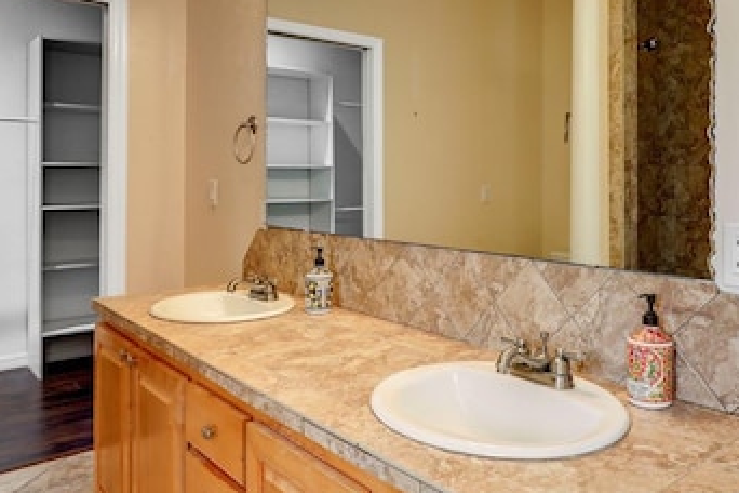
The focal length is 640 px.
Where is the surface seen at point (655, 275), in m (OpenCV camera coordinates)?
(0.57, 0.06, 1.20)

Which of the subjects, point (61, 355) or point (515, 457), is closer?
point (515, 457)

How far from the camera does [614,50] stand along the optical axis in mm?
1275

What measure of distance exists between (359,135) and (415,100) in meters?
0.27

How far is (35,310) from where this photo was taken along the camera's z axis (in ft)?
14.0

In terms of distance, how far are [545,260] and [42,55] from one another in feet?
12.2

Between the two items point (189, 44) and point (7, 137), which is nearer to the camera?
point (189, 44)

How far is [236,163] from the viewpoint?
2.78 m

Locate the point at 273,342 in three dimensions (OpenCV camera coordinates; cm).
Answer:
(-23, 24, 174)

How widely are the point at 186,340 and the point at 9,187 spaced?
10.2 ft

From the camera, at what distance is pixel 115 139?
122 inches

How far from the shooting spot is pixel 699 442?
3.29 ft

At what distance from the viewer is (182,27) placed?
3.19 meters

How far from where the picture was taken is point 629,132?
1.26 meters

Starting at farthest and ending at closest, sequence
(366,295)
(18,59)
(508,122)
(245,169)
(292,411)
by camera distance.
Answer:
(18,59), (245,169), (366,295), (508,122), (292,411)

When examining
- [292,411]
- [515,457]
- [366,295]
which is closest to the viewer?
[515,457]

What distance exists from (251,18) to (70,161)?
2.32 meters

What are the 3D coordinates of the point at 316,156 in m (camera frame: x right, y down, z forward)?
(-0.17, -0.32, 2.27)

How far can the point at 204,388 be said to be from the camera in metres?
1.64

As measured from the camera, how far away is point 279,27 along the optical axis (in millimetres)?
2415

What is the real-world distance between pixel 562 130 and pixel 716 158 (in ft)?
1.27

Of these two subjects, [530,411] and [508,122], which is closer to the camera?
[530,411]

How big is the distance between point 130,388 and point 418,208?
1.00 m
